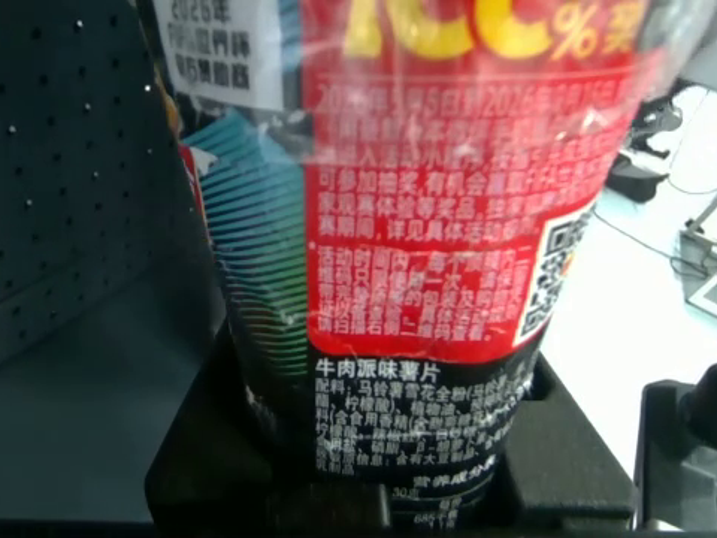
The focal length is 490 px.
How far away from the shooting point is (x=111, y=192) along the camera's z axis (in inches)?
13.28

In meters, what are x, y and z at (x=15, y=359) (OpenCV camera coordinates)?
(-0.237, 0.062, 0.324)

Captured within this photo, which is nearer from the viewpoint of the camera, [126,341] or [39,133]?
[39,133]

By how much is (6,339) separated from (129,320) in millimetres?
86

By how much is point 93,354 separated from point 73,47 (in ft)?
0.677

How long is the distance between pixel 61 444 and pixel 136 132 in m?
0.211

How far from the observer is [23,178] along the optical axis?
0.272 m

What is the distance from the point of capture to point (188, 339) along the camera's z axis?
15.15 inches

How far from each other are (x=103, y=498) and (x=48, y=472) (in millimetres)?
37

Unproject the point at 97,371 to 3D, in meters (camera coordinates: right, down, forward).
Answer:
(-0.185, 0.073, 0.338)

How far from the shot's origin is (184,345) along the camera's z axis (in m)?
0.378

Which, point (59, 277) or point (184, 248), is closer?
point (59, 277)

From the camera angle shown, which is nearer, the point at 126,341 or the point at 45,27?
the point at 45,27

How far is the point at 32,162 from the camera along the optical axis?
27.2 cm

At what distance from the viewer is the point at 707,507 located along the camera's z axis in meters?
0.473

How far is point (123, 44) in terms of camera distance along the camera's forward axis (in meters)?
0.292

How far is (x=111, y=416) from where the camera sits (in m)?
0.318

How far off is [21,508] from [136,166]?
8.99 inches

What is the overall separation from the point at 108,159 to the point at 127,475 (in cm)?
20.5

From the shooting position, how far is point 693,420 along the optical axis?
1.744 ft

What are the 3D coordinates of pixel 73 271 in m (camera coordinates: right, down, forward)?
(-0.203, 0.001, 0.339)
